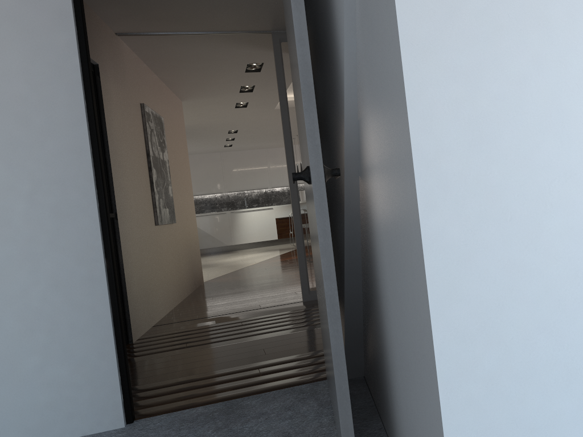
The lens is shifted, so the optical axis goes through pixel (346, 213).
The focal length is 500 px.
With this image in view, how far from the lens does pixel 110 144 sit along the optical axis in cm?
376

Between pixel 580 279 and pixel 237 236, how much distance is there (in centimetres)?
1183

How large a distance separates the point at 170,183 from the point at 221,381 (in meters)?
3.31

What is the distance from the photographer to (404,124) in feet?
3.27

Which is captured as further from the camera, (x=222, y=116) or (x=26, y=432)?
(x=222, y=116)

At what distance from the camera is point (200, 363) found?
9.89 feet

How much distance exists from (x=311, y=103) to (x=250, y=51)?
3.88 meters

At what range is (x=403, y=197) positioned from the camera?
109 cm

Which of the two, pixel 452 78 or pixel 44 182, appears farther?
pixel 44 182

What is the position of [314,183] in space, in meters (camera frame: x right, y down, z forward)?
(-0.10, -0.09, 1.53)

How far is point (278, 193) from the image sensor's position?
1337 centimetres

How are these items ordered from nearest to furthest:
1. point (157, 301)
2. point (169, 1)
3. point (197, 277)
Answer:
point (169, 1) → point (157, 301) → point (197, 277)

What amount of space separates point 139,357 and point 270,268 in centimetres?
430

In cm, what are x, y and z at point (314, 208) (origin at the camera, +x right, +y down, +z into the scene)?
(-10, -2, 157)

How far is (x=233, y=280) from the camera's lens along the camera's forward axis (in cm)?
677

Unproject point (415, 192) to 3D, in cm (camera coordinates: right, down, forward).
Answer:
(13, -4, 97)

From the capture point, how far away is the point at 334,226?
85.5 inches

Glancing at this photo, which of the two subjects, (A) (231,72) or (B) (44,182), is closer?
(B) (44,182)

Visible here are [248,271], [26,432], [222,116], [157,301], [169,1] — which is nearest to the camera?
[26,432]

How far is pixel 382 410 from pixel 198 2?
3.27 meters

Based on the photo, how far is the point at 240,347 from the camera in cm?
327

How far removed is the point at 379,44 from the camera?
115cm

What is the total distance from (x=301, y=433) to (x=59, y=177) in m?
1.46
